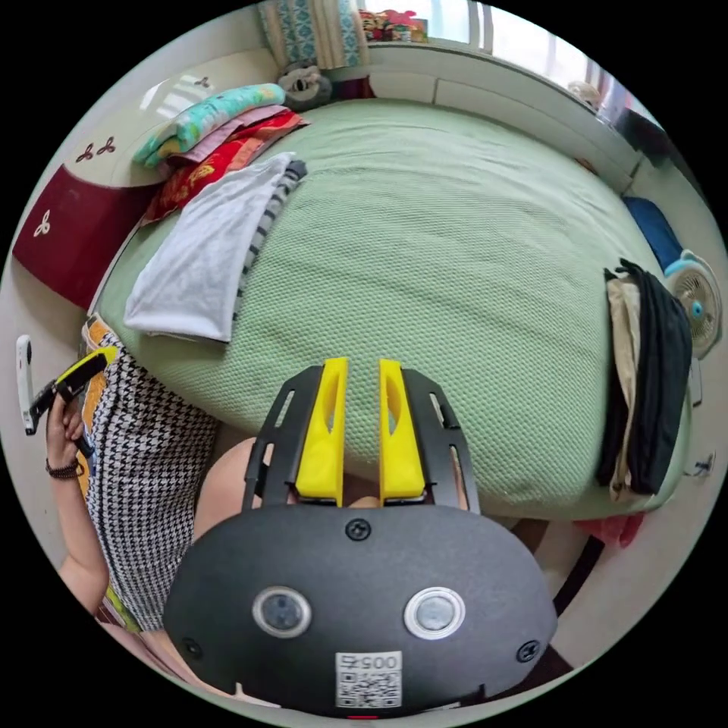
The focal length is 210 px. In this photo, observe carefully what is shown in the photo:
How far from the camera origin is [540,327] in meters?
0.23

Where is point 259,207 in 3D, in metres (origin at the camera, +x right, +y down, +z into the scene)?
(-0.178, -0.273, 0.270)

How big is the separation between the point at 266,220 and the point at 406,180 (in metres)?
0.28

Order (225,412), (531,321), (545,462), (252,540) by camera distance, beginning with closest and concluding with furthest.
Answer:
(252,540), (545,462), (531,321), (225,412)

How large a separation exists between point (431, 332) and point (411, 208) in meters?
0.23

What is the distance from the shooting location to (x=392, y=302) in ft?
0.86

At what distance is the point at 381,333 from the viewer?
0.826 feet

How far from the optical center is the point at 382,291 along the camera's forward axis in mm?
266

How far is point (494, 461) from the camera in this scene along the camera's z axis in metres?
0.21

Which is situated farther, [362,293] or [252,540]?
[362,293]

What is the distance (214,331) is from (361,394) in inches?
9.28

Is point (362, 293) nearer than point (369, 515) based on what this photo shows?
No

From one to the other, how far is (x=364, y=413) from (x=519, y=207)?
1.625 ft

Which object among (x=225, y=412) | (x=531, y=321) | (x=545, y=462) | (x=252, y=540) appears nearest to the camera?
(x=252, y=540)

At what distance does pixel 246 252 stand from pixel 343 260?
0.15 m

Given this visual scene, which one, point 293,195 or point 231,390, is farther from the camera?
point 293,195

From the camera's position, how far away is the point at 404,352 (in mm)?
241

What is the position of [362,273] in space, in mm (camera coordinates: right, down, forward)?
(-5, -131, 272)

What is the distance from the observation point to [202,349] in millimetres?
280

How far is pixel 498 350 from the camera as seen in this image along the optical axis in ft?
0.78

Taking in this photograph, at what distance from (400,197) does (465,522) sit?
1.412ft

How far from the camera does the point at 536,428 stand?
0.21m

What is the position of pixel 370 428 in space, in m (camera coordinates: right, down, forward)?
(0.006, 0.065, 0.233)
